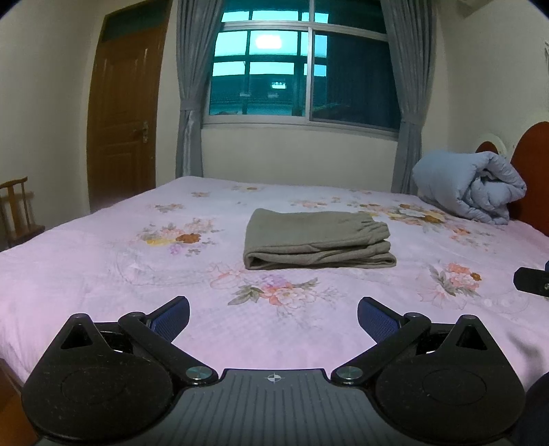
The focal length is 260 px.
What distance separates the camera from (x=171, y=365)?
63 mm

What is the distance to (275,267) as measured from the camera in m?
0.446

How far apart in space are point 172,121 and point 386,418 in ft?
7.304

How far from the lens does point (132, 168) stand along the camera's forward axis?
1.973 m

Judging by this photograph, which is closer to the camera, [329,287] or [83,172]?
[329,287]

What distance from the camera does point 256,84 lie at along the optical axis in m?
1.844

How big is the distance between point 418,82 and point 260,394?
90.72 inches

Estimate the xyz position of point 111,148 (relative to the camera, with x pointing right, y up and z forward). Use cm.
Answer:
(-151.6, 82.6, 191.8)

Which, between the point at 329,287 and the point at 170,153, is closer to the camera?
the point at 329,287

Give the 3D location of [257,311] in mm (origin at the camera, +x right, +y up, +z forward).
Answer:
(-22, -93, 316)

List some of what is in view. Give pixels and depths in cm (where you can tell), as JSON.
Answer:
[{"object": "grey-brown pants", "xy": [317, 240], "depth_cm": 46.0}, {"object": "curtained window", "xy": [302, 72]}, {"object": "rolled blue-grey duvet", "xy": [470, 187], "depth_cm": 90.2}, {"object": "pink floral bed", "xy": [103, 274], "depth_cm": 37.2}, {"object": "red-brown headboard", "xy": [532, 172]}, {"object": "brown door", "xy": [124, 113], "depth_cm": 181.9}]

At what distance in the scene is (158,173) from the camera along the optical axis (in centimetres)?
197.9

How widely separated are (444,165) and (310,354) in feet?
4.062

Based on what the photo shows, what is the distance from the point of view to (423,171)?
4.178ft

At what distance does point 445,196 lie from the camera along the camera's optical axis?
102.1 centimetres

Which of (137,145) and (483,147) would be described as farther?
(137,145)

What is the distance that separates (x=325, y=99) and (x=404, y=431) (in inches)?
86.07

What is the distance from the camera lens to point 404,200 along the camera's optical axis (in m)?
1.223
